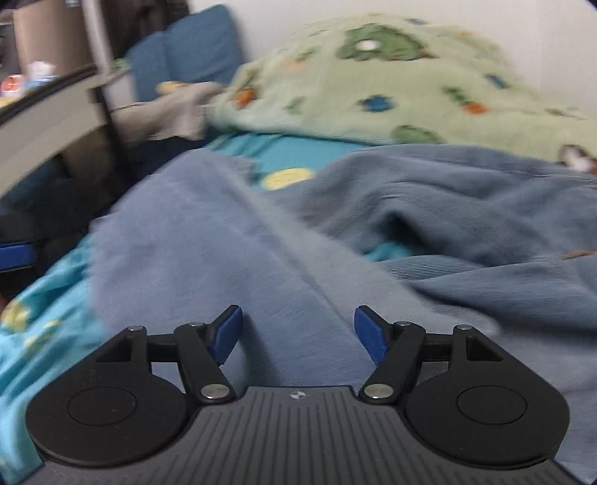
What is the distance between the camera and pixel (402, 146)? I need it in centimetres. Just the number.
28.8
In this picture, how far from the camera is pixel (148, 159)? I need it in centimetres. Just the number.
94.4
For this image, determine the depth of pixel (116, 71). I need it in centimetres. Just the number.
125.4
